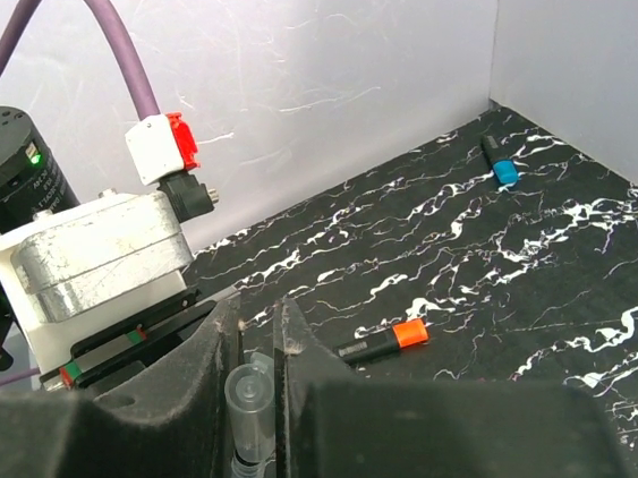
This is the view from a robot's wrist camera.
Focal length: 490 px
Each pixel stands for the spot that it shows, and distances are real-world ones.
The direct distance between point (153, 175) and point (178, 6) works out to 18.6 inches.
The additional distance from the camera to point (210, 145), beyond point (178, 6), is 4.8 inches.
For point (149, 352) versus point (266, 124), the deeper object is point (266, 124).
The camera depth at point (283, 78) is 25.9 inches.
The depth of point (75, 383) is 6.0 inches.
